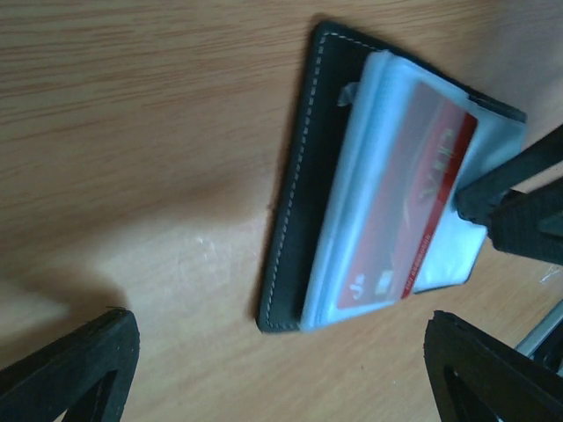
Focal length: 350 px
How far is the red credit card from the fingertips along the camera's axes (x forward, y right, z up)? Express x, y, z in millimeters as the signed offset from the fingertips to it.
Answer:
(32, 58, 62)
